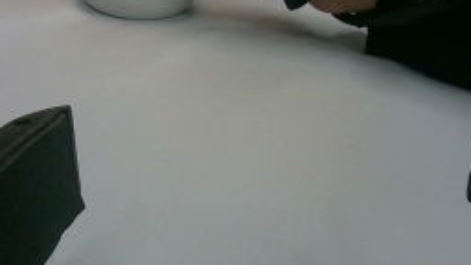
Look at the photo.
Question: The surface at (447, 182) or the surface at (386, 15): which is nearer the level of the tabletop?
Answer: surface at (447, 182)

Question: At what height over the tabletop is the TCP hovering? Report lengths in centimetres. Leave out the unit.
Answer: 9.4

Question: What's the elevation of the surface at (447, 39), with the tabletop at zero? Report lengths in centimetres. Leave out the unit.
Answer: 3.9

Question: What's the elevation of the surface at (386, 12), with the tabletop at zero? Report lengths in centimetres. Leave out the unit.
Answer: 4.8

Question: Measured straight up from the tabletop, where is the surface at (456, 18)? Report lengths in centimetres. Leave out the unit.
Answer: 5.8

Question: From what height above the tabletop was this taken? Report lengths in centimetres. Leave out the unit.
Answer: 16.3

